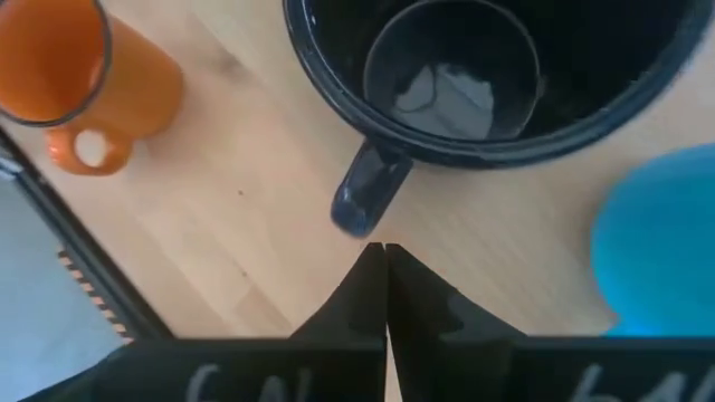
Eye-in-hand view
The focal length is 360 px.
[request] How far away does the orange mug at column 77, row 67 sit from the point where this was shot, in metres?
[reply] Roughly 0.334 m.
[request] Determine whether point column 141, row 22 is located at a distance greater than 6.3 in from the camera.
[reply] Yes.
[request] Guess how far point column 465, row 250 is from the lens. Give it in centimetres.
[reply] Roughly 30.9 cm.
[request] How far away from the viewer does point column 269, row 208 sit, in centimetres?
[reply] Roughly 33.7 cm.
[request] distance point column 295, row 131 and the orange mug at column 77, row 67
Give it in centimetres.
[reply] Roughly 21.0 cm.
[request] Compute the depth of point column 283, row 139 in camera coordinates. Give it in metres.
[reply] Roughly 0.338 m.
